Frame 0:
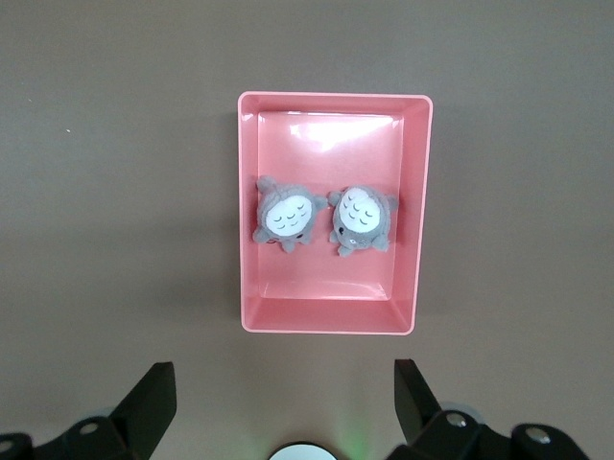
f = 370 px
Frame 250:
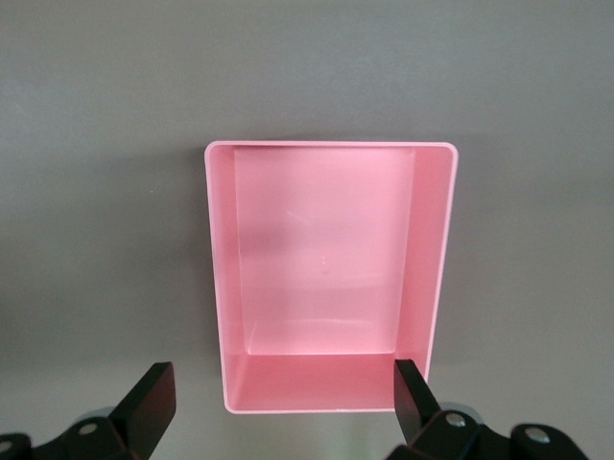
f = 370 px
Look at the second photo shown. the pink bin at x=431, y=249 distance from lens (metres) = 0.41
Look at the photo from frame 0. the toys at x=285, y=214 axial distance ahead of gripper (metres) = 0.36
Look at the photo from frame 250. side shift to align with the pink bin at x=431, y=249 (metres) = right 0.15
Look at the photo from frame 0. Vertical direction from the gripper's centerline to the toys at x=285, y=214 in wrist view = up
